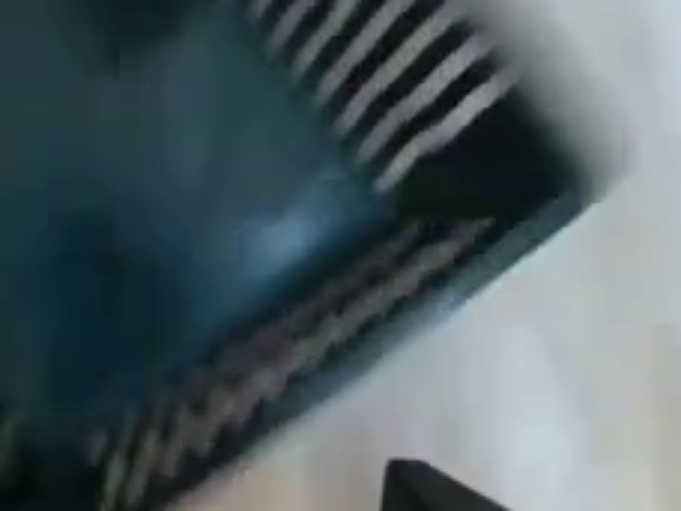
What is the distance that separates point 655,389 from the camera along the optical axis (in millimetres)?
213

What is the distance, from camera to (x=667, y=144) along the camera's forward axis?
0.724 ft

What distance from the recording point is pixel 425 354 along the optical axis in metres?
0.203

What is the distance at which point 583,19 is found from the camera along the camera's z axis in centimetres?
22.0

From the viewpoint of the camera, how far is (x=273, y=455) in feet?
0.632

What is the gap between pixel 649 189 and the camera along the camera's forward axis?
218 mm

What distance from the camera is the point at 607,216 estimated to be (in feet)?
0.707

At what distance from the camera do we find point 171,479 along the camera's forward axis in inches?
5.37

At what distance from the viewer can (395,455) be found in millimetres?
198

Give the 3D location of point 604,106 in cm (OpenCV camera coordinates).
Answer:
(5.3, -3.0, 21.9)
